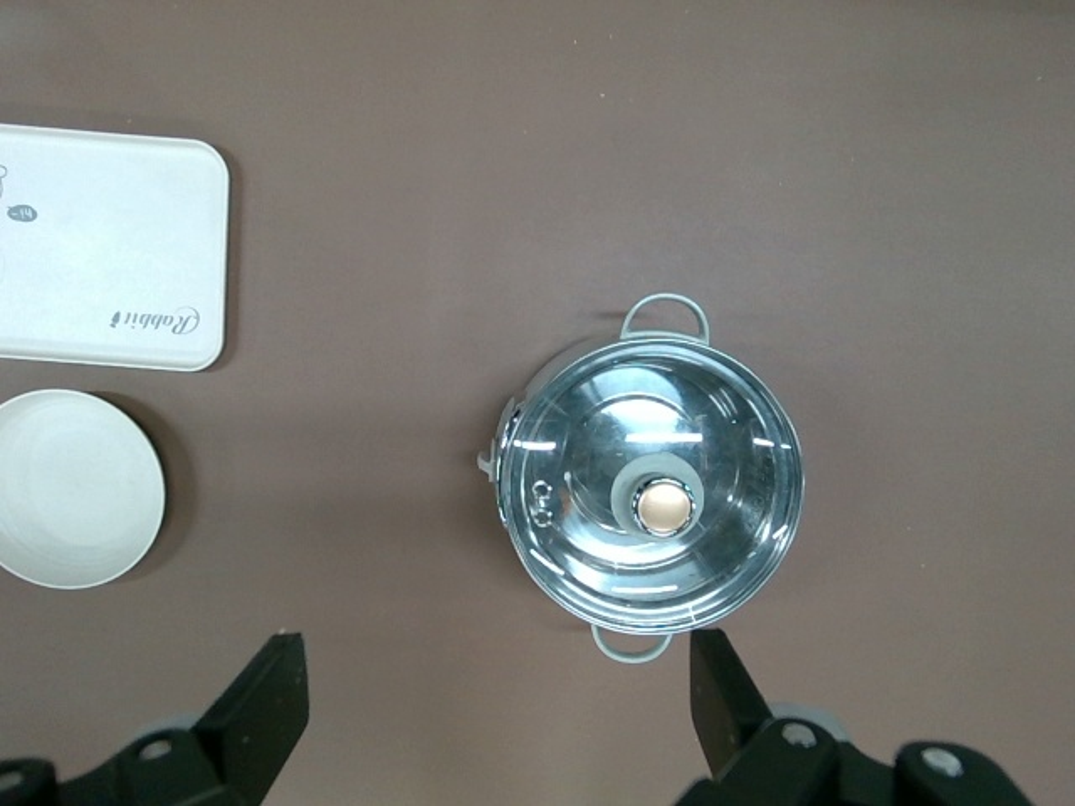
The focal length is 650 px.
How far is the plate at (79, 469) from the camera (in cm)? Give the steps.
True size ≈ 19.4 cm
Opposite edges: (82, 393), (82, 586)
Size in pixels = 586 − 393 = 193 px
Distance = focal length × true size / size in pixels = 650 × 19.4 / 193 = 65.3 cm
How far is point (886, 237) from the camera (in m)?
0.627
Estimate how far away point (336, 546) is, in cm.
65.8
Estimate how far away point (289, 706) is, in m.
0.139
